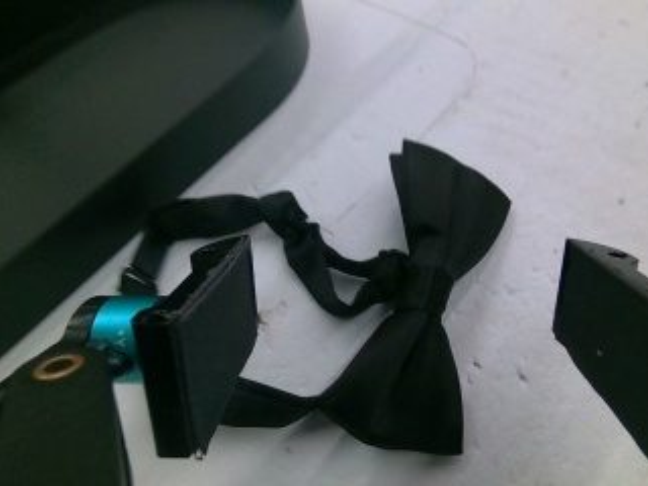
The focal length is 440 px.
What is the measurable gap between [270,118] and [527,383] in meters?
0.156

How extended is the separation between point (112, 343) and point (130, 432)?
0.240 feet

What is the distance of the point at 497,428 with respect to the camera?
0.420 ft

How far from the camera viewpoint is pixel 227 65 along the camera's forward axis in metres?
0.233

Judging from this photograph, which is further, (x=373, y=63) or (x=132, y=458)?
(x=373, y=63)

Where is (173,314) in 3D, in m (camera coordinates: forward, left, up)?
(0.072, 0.024, -0.011)

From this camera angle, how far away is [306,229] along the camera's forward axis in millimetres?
163

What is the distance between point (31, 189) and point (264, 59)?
0.121m

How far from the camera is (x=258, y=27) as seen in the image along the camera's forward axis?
0.804 feet

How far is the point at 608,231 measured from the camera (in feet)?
0.504

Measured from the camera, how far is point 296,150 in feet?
0.645

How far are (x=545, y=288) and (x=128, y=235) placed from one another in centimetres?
16.0

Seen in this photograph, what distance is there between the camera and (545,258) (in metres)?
0.153

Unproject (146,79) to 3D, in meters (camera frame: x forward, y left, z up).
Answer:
(0.238, 0.092, 0.085)

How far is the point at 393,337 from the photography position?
0.119 meters

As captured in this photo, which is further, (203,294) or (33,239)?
(33,239)

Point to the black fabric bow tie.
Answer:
[416,335]

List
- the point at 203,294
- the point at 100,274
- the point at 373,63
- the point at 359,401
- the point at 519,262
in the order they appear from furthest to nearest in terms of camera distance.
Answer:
the point at 373,63, the point at 100,274, the point at 519,262, the point at 359,401, the point at 203,294
